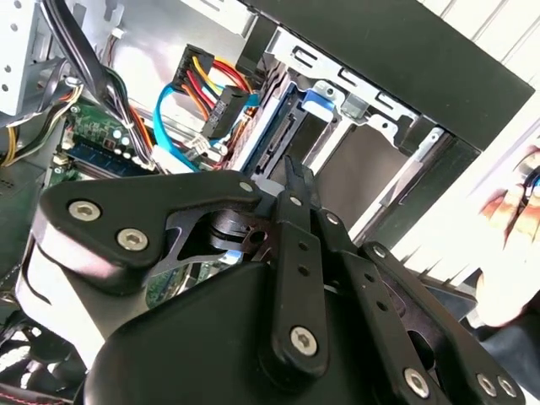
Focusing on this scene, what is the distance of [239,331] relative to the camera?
68 millimetres

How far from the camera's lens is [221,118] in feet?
0.461

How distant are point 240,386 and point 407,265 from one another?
0.430m

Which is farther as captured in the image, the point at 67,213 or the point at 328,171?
the point at 328,171

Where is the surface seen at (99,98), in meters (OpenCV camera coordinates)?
(-0.120, -0.072, 0.235)

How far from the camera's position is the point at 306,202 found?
0.433 ft

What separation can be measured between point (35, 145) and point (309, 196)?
31.5 centimetres

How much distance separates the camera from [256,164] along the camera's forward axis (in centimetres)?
20.0

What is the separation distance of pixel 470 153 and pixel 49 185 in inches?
15.36

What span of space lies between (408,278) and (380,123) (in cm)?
9.7

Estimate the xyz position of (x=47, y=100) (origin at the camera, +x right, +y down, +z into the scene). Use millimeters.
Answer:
(-167, -75, 249)

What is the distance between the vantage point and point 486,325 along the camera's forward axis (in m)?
0.583

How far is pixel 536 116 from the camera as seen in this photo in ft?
1.122

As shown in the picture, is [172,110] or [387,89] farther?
[172,110]

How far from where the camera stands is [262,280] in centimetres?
8.5

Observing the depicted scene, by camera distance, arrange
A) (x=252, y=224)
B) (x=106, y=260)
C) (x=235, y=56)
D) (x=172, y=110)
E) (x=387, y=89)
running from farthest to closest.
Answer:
(x=172, y=110) > (x=235, y=56) > (x=387, y=89) > (x=252, y=224) > (x=106, y=260)

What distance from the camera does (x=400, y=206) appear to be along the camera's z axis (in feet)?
0.613

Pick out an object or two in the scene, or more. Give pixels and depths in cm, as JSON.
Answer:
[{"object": "disk", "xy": [291, 126], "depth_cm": 18.6}]
